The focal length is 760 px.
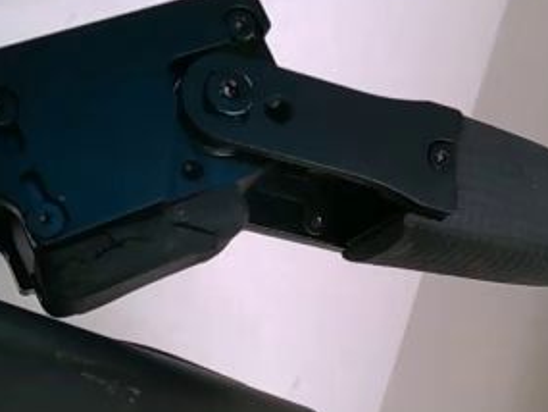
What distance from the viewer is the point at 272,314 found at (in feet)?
1.567

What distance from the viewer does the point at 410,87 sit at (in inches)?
25.52

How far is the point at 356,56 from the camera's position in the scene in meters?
0.528

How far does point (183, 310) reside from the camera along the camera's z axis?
380 millimetres

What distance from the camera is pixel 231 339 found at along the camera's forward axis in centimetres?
43.6

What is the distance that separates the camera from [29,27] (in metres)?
0.264
